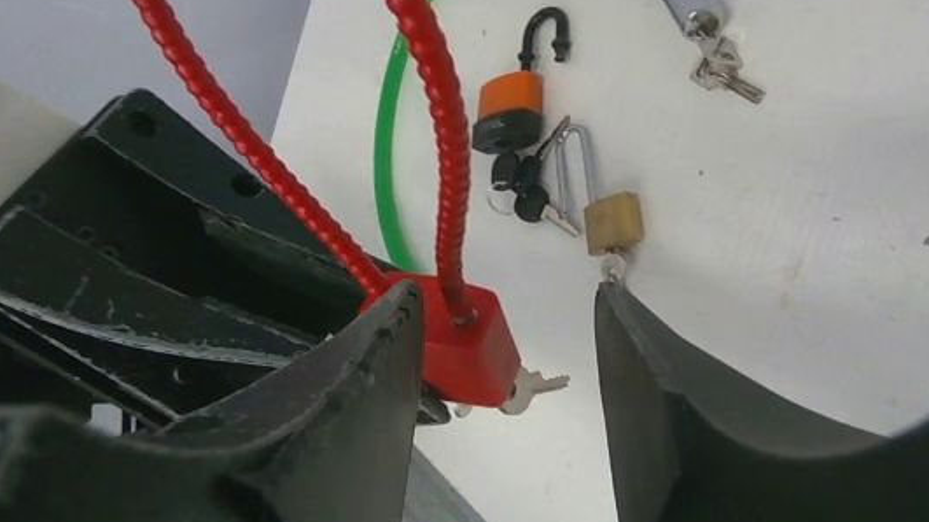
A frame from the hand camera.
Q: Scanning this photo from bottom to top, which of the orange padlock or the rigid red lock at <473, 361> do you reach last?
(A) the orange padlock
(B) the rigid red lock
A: (A)
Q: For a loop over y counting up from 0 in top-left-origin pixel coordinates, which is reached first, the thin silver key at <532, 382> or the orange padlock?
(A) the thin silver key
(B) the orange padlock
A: (B)
